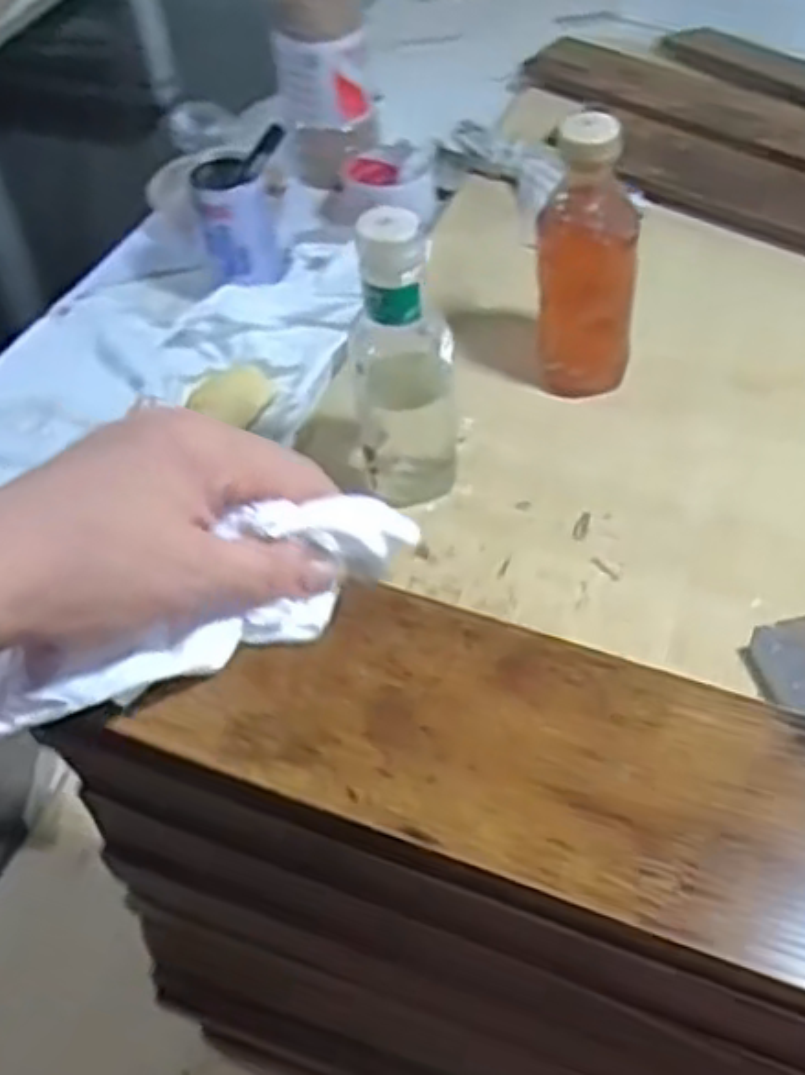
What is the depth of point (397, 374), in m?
0.654
